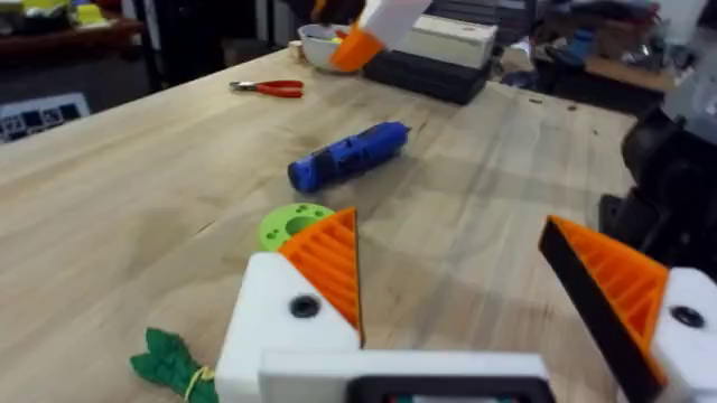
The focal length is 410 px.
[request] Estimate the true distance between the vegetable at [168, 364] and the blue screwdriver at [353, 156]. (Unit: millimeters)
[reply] approximately 318 mm
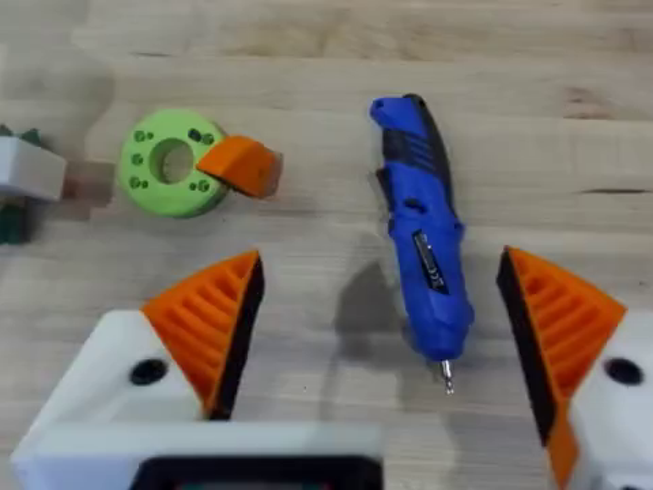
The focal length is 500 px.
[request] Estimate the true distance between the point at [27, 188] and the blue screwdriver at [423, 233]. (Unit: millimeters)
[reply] approximately 283 mm
